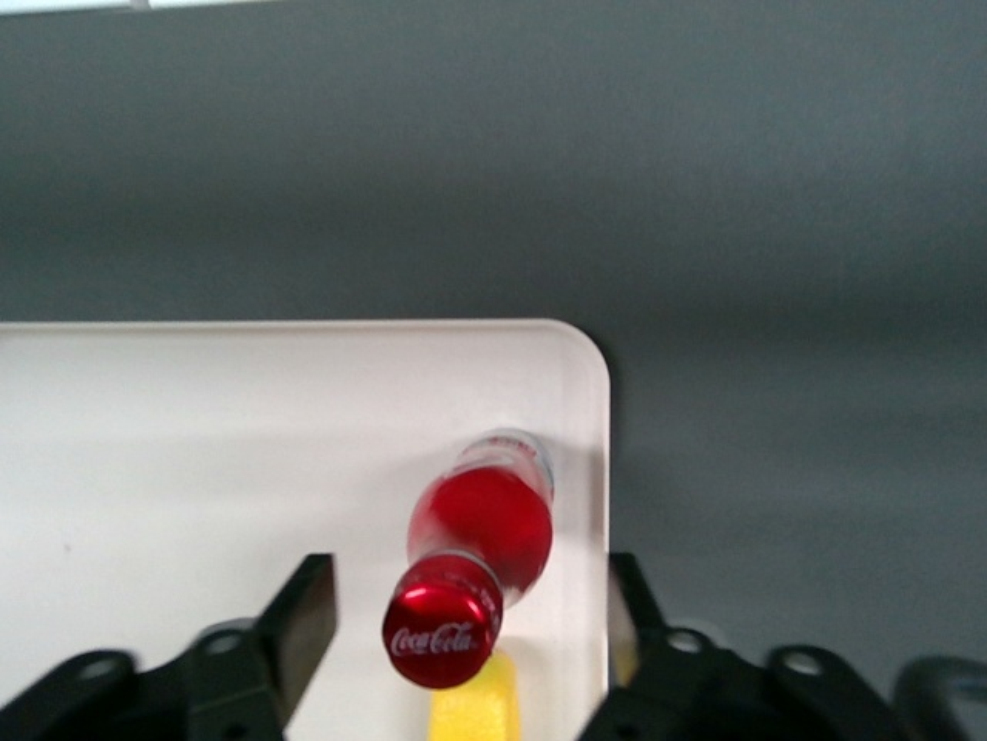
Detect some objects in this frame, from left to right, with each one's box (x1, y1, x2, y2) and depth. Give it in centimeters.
- white plastic tray: [0, 321, 609, 741], 32.3 cm
- red Coca-Cola bottle: [382, 429, 554, 689], 18.4 cm
- yellow sponge: [429, 650, 520, 741], 27.6 cm

